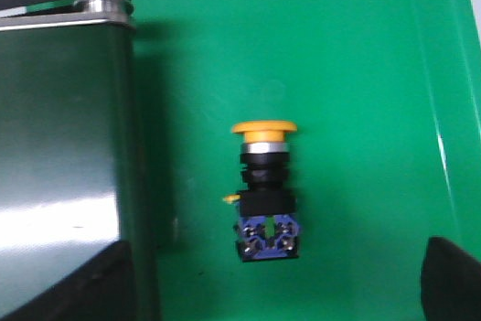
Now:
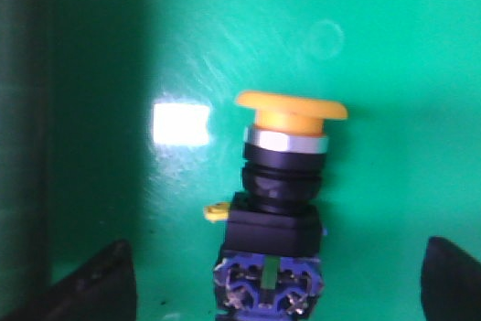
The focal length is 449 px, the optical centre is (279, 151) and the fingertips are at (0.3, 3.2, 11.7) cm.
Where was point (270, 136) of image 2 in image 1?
[256, 146]
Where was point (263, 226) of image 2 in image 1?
[261, 198]
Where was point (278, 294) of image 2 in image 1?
[276, 239]
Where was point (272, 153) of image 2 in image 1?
[259, 154]
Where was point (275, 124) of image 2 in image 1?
[258, 138]
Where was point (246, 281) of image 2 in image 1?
[256, 235]
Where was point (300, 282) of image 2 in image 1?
[288, 229]
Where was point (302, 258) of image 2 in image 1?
[286, 214]
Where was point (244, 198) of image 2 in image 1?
[245, 189]
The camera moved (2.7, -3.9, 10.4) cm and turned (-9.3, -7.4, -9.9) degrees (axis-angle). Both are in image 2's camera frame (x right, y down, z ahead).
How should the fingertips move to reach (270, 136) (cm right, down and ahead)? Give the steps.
Same point in image 1: (256, 146)
Lens distortion: small
Corrected for the turn = (256, 146) rotated by (9.3, 7.4, 9.9) degrees = (322, 74)
Shift in y = 74 − 136 = -62 px
Pixels from centre = 74 − 151 = -77 px
Depth = (focal length × move down − pixels from centre × move ahead) ÷ shift = (449 × (-3.9) − (-77) × 10.4) ÷ (-62) = (-1751.1 − (-800.8)) ÷ (-62) = -950.3 ÷ (-62) = 15.3 cm
Right of the camera = (x − centre x) × depth ÷ focal length = (270 − 279) × 15.3 ÷ 449 = -0.3 cm
Down from the camera = (y − centre y) × depth ÷ focal length = (136 − 151) × 15.3 ÷ 449 = -0.5 cm
Offset = (right, down, depth) − fingertips = (-0.3, -0.5, 15.3) − (0.3, 3.2, 11.7) = (-0.6, -3.7, 3.6) cm
Between the fingers? no
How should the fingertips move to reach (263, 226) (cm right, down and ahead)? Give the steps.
Same point in image 1: (261, 198)
Lens distortion: small
Corrected for the turn = (261, 198) rotated by (9.3, 7.4, 9.9) degrees = (317, 126)
Shift in y = 126 − 226 = -100 px
Pixels from centre = 126 − 151 = -25 px
Depth = (focal length × move down − pixels from centre × move ahead) ÷ shift = (449 × (-3.9) − (-25) × 10.4) ÷ (-100) = (-1751.1 − (-260)) ÷ (-100) = -1491.1 ÷ (-100) = 14.9 cm
Right of the camera = (x − centre x) × depth ÷ focal length = (263 − 279) × 14.9 ÷ 449 = -0.5 cm
Down from the camera = (y − centre y) × depth ÷ focal length = (226 − 151) × 14.9 ÷ 449 = 2.5 cm
Offset = (right, down, depth) − fingertips = (-0.5, 2.5, 14.9) − (0.3, 3.2, 11.7) = (-0.8, -0.7, 3.2) cm
Between the fingers? no
